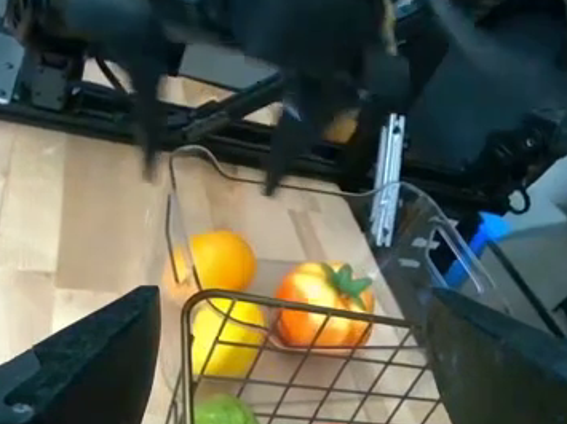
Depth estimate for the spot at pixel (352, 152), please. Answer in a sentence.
The spot at pixel (352, 152) appears at a camera distance of 622 mm.
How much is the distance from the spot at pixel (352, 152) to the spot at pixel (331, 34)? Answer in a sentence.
The estimated distance from the spot at pixel (331, 34) to the spot at pixel (352, 152) is 371 mm.
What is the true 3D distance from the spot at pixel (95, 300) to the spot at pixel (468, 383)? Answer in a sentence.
The Euclidean distance from the spot at pixel (95, 300) to the spot at pixel (468, 383) measures 326 mm.
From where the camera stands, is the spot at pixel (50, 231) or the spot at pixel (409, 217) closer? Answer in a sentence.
Between the spot at pixel (409, 217) and the spot at pixel (50, 231), the nearer to the camera turns out to be the spot at pixel (50, 231).
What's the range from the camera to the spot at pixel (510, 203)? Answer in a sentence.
The photo places the spot at pixel (510, 203) at a depth of 769 mm.
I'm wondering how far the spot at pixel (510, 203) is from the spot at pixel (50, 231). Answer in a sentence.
Taking depth into account, the spot at pixel (50, 231) and the spot at pixel (510, 203) are 633 mm apart.
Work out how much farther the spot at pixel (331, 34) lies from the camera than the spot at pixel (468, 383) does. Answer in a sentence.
Measured from the camera, the spot at pixel (331, 34) sits behind the spot at pixel (468, 383) by 166 mm.
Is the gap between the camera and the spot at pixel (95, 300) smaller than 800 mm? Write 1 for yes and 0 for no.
1
